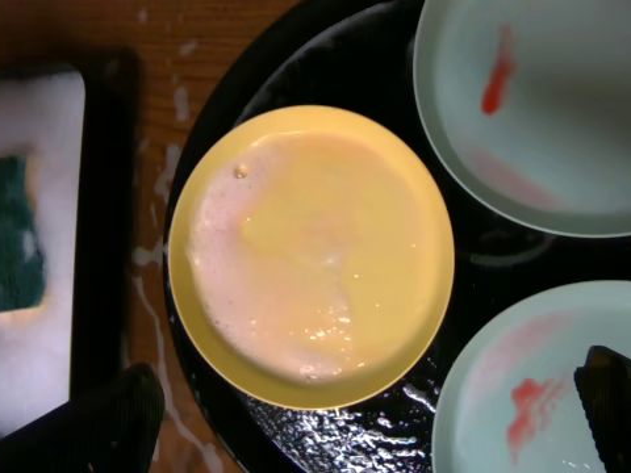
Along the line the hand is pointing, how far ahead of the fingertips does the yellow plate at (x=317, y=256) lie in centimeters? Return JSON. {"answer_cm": 17.1}
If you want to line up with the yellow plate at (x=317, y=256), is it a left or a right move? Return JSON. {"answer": "left"}
